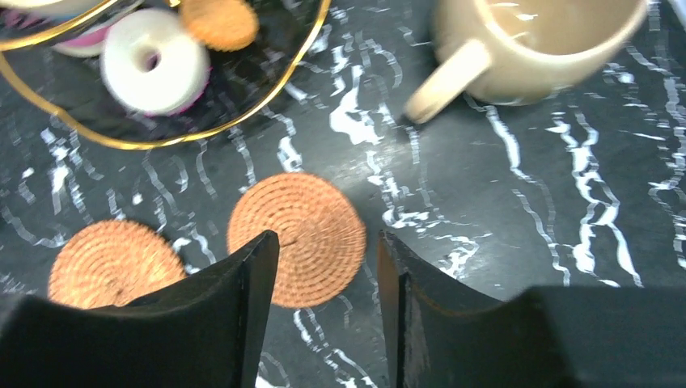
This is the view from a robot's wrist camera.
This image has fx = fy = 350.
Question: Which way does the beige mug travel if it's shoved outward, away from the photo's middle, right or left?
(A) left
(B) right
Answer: (B)

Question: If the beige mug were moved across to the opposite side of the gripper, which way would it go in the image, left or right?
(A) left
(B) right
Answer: (A)

